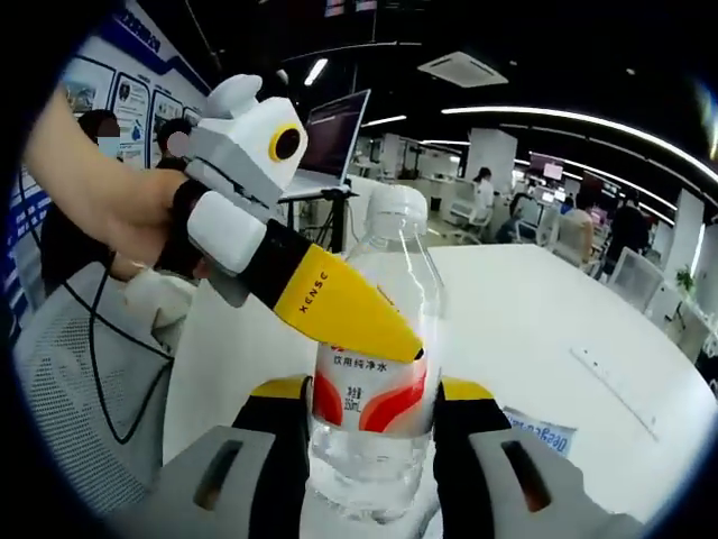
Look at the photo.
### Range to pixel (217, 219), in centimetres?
~7.0 cm

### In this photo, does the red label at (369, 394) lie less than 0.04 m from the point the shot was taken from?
no

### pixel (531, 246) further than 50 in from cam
no

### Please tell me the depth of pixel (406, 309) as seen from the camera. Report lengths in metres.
~0.092 m

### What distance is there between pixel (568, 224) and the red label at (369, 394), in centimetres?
~250.6 cm

